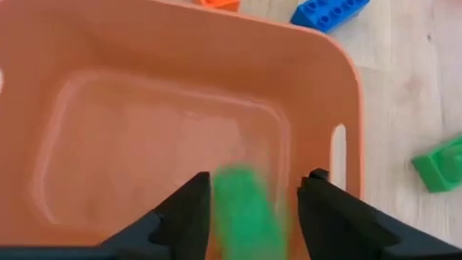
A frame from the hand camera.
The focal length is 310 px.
Going sideways from the right border of the picture to the green block at (461, 159), would the path cross the blue studded plastic brick at (327, 10)'s horizontal position? No.
Which vertical edge of the frame is the closest one to the green block at (461, 159), right or left? Right.
If the right half of the photo were blacked out, could you still see the blue studded plastic brick at (327, 10)? No.
